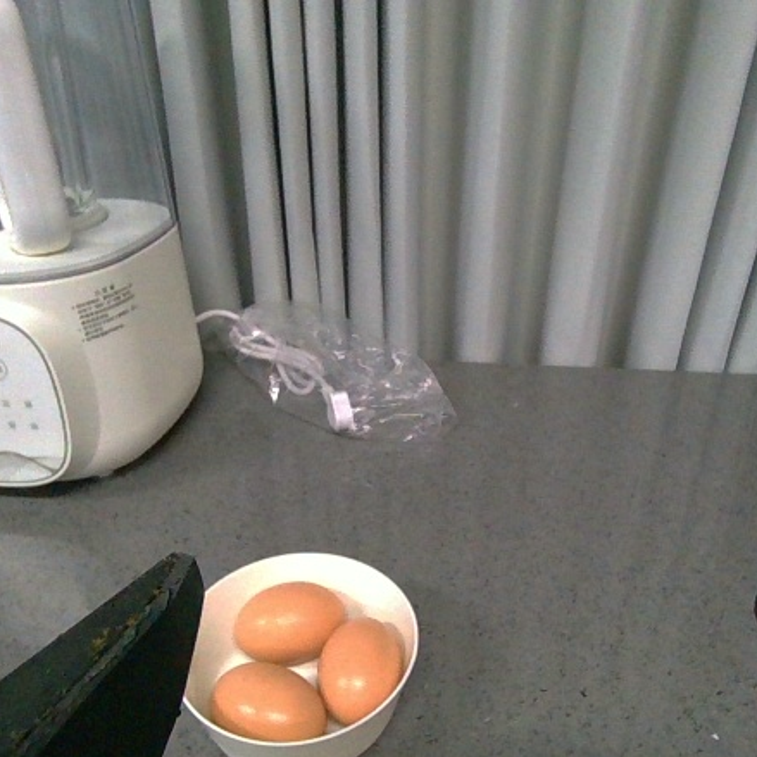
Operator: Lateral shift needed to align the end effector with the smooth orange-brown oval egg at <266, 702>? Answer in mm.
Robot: left by 74 millimetres
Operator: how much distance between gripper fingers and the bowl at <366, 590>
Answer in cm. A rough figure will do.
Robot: 29 centimetres
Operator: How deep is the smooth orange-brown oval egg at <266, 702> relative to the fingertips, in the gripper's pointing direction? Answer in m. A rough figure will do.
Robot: 0.13 metres
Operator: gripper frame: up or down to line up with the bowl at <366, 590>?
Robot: down
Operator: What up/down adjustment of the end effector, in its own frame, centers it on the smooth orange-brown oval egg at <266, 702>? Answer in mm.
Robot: down by 195 millimetres
